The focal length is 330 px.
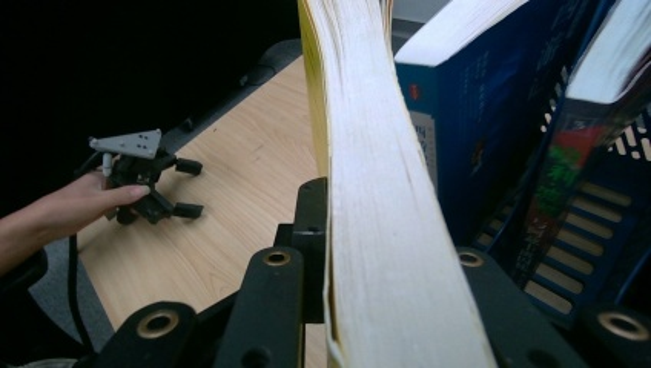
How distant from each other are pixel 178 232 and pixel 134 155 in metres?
0.127

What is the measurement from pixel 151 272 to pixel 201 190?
0.142 metres

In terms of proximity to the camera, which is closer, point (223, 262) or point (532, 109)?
point (532, 109)

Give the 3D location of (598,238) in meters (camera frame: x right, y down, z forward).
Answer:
(0.274, 0.055, 0.331)

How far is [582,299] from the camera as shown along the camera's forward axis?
30.1 cm

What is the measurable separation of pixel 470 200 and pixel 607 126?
0.154m

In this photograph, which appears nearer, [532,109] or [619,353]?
[619,353]

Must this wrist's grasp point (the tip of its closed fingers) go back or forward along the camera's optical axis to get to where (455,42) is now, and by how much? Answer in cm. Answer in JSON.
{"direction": "forward", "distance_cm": 7.4}

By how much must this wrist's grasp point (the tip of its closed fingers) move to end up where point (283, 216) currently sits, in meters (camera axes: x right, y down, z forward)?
(-0.065, 0.039, 0.347)

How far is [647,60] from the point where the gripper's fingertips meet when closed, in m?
0.143

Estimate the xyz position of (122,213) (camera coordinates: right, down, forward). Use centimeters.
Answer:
(-30.9, 4.6, 50.6)

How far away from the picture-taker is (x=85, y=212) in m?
0.425

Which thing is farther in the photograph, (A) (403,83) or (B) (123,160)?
(B) (123,160)

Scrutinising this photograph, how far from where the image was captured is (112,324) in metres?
0.422

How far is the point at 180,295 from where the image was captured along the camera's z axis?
42.3 cm

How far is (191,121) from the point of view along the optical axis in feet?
5.473

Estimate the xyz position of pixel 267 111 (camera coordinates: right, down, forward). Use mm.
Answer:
(-107, -137, 630)

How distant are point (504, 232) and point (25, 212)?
534 mm

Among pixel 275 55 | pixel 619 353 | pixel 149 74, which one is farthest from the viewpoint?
pixel 275 55

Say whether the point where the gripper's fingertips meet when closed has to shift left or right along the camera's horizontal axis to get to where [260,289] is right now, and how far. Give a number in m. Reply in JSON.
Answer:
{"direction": "left", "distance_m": 0.022}

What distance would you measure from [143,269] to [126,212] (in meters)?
0.099

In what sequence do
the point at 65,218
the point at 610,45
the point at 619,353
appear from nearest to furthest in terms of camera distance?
the point at 619,353
the point at 610,45
the point at 65,218

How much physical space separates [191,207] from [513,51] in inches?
16.79

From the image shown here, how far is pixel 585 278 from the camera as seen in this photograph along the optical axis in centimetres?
31.2

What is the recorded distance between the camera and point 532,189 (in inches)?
7.74

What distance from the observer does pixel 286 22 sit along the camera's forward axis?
1782 mm

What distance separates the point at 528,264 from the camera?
9.77 inches
